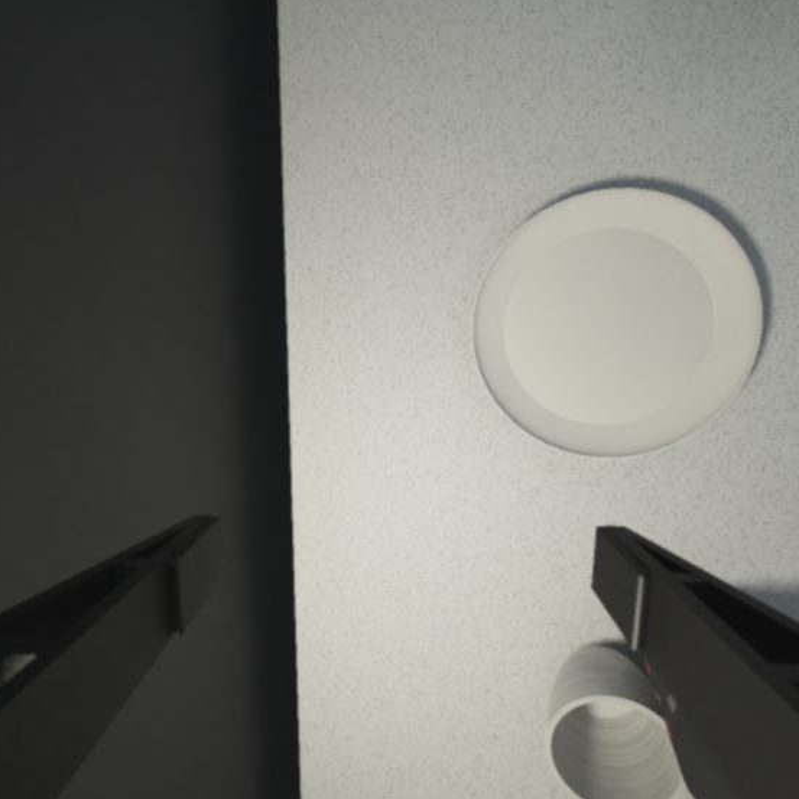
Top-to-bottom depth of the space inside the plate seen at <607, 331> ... 0.015m
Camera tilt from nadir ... 17 deg
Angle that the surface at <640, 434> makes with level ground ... 27 deg
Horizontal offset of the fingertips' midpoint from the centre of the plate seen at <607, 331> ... 0.093m
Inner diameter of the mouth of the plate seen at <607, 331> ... 0.195m
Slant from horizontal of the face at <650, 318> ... 0 deg
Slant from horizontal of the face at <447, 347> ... 0 deg
